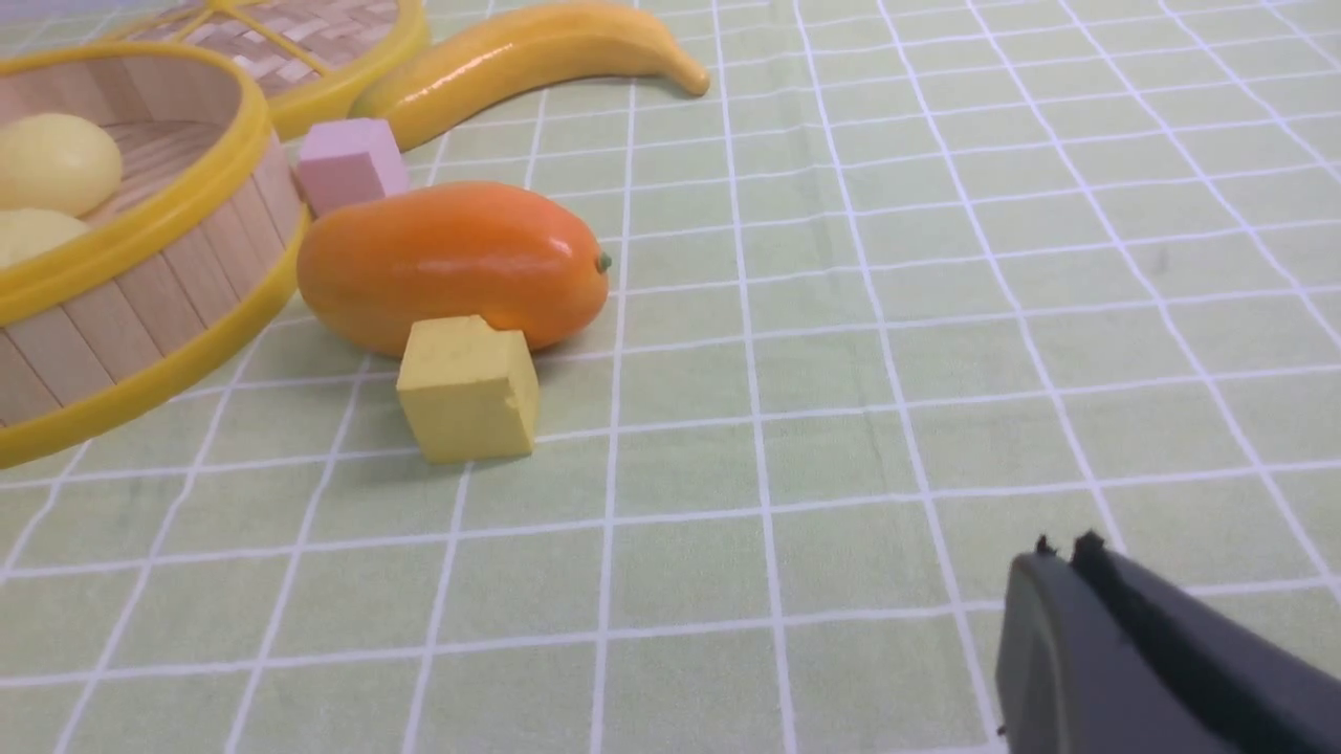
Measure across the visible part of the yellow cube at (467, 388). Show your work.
Actual span ≈ 4.5 cm
Opposite edges: (460, 318), (475, 459)
Apparent span = √((475 - 460)² + (459 - 318)²) = 142 px
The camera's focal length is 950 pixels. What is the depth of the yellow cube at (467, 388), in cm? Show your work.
Distance = focal length · actual span / apparent span = 950 · 4.5 / 142 = 30.1 cm
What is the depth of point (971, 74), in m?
0.460
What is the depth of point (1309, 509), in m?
0.253
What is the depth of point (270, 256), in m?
0.377
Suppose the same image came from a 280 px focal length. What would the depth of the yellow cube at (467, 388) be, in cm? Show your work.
Distance = focal length · actual span / apparent span = 280 · 4.5 / 142 = 8.9 cm
